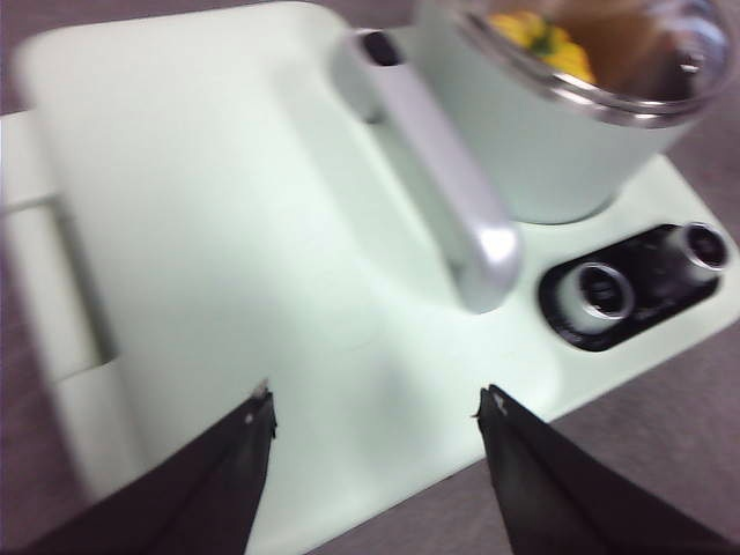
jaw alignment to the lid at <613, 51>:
Right by 13 cm, then up by 9 cm
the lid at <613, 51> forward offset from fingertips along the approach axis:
21 cm
